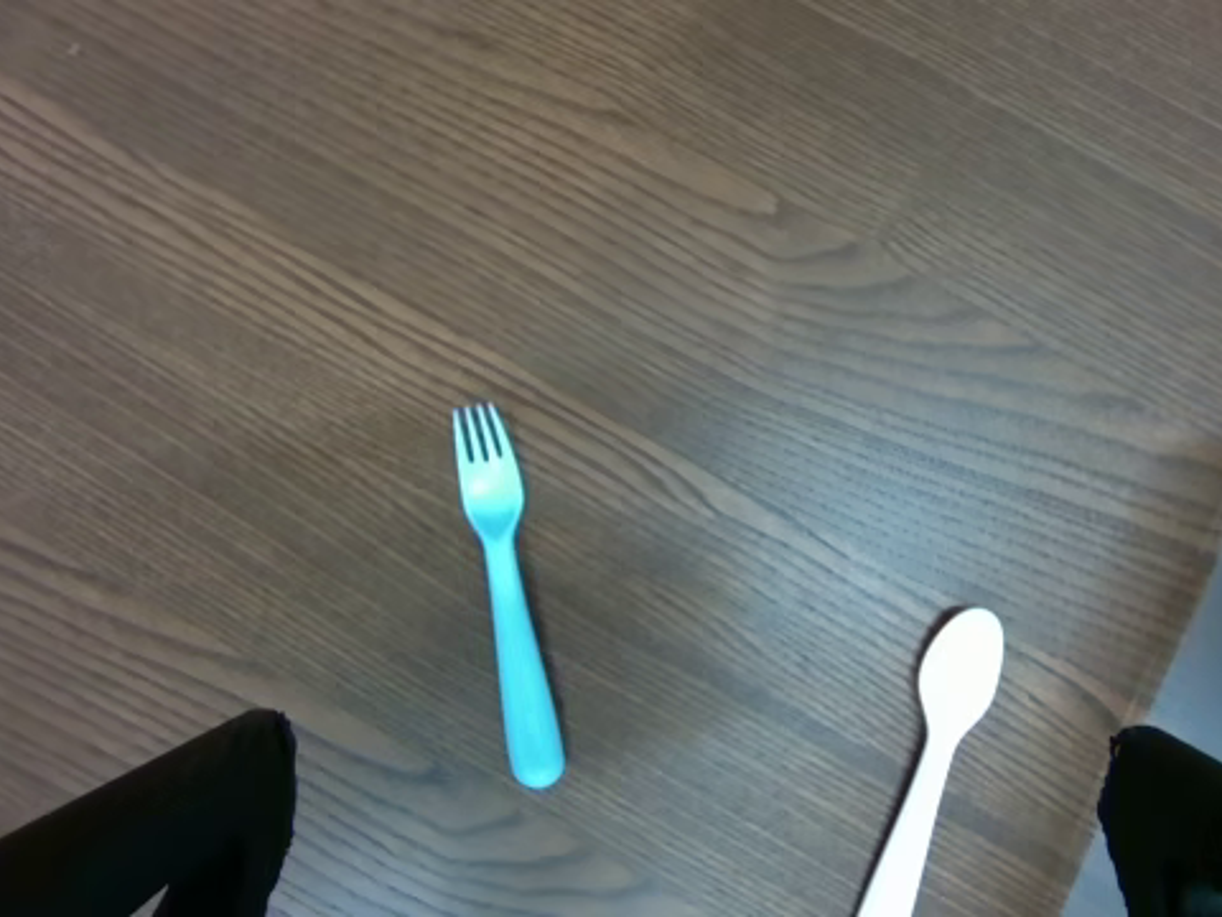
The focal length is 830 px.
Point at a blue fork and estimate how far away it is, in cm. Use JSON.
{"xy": [490, 472], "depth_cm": 34.4}
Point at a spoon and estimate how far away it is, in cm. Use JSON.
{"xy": [961, 666], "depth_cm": 34.7}
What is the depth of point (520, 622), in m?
0.339
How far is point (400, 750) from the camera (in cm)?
34.2
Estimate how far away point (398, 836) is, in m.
0.340
